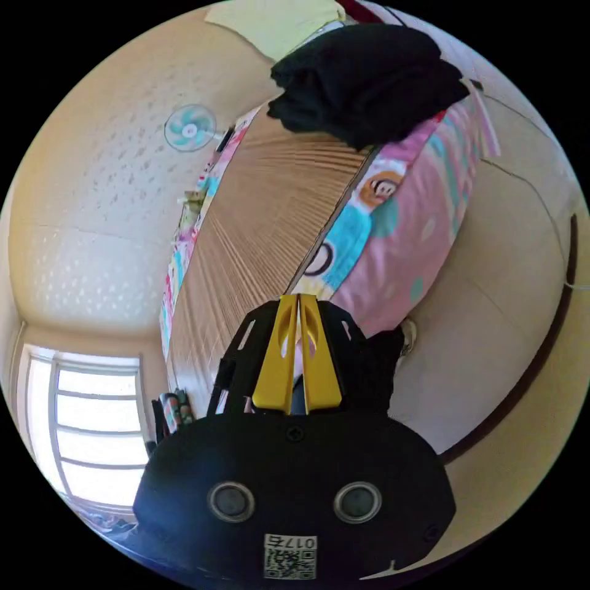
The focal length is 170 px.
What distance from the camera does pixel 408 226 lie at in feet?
0.489

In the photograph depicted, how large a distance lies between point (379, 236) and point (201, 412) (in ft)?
2.578

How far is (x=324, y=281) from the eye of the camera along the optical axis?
199 mm

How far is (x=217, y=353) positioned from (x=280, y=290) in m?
0.305

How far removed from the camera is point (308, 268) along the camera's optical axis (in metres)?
0.221

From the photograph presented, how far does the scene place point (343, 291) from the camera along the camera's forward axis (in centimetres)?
18.4

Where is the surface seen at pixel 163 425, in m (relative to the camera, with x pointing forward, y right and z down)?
(0.676, -0.776, 0.718)

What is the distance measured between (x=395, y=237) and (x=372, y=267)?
0.041 m

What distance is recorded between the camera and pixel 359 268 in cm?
17.3

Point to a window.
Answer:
(92, 424)

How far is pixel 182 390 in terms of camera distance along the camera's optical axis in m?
0.692

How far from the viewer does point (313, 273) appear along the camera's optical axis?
21.2 cm

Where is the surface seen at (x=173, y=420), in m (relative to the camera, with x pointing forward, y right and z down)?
(0.535, -0.531, 0.509)

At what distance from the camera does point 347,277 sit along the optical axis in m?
0.180
